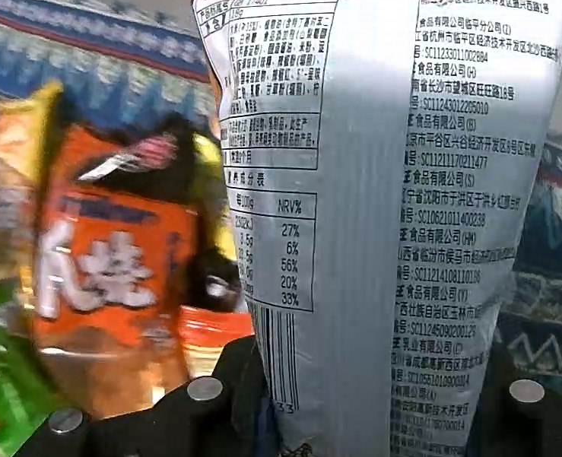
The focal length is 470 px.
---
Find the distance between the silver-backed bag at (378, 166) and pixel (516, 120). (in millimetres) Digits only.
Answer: 24
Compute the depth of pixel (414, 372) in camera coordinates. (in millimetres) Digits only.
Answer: 73
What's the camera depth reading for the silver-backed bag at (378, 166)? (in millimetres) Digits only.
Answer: 71
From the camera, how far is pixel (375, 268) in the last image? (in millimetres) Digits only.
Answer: 72
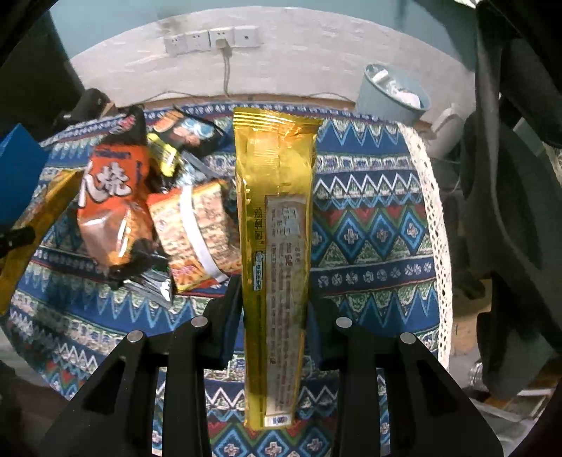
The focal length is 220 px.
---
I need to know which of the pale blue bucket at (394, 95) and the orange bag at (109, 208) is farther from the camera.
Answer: pale blue bucket
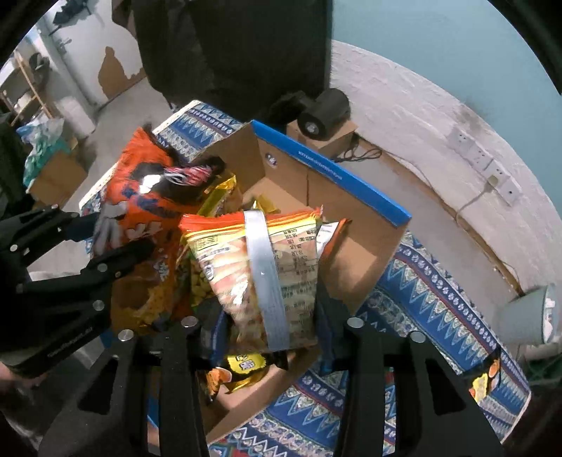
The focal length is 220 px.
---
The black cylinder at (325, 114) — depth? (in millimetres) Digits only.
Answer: 658
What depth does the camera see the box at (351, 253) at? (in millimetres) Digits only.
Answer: 277
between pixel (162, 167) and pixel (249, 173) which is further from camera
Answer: pixel (249, 173)
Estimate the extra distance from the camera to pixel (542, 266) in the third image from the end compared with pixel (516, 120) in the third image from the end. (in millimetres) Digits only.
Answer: 163
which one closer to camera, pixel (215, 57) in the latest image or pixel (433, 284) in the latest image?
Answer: pixel (433, 284) in the latest image
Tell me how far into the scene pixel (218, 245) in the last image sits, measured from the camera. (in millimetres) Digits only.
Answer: 102
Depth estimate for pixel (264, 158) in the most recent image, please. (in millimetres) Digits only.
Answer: 309
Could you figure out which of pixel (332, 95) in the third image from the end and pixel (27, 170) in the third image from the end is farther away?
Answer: pixel (27, 170) in the third image from the end
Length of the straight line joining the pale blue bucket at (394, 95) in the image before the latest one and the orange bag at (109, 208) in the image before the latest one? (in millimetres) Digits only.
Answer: 694
